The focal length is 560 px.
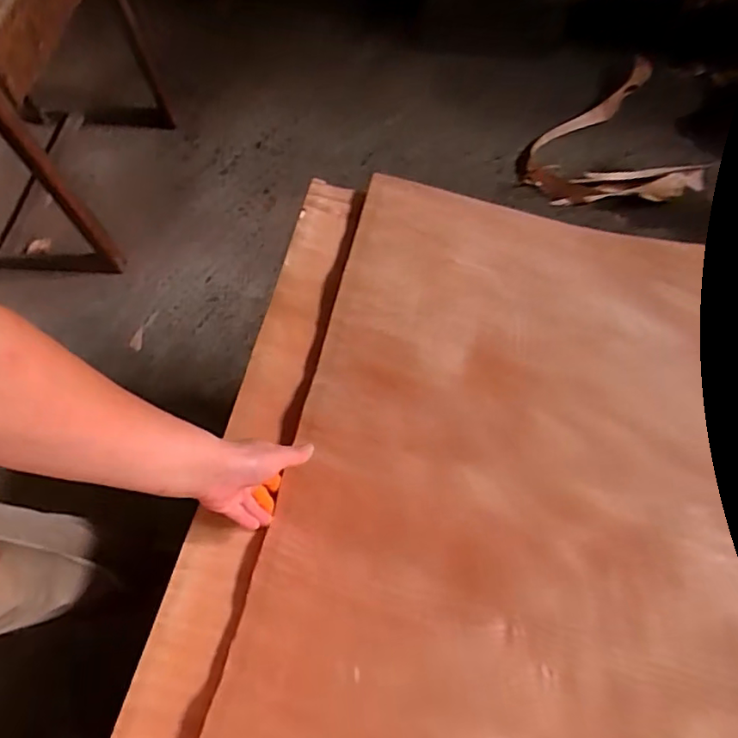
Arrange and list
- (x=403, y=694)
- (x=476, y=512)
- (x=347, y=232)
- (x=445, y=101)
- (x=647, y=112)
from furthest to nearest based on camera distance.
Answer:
(x=445, y=101) > (x=647, y=112) > (x=347, y=232) > (x=476, y=512) > (x=403, y=694)

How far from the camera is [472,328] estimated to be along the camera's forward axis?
659 millimetres

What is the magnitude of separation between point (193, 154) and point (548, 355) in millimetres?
1210

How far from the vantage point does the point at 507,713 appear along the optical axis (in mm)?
497

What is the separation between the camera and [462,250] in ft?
2.325

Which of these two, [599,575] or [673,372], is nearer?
[599,575]

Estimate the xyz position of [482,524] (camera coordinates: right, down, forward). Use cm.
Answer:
(11.6, 15.9, 57.2)

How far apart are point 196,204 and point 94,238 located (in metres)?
0.291

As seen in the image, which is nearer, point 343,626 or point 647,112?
point 343,626

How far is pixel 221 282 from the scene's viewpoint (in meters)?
1.320

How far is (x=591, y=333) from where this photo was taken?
665 millimetres

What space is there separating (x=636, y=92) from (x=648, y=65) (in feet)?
0.250

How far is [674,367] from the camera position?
2.114 ft

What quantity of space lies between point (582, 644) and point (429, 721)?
157mm

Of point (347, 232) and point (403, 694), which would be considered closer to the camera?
point (403, 694)

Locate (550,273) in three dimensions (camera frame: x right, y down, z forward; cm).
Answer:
(22.6, -11.9, 69.9)

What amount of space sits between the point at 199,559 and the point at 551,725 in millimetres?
360

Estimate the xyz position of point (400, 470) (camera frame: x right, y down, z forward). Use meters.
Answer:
(0.034, 0.109, 0.598)

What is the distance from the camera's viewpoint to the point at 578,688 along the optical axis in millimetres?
505

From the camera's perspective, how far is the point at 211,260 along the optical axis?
134.3 centimetres

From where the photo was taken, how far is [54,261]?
1339 millimetres

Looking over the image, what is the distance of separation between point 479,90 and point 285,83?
1.795ft

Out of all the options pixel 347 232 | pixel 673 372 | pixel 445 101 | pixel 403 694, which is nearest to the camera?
pixel 403 694
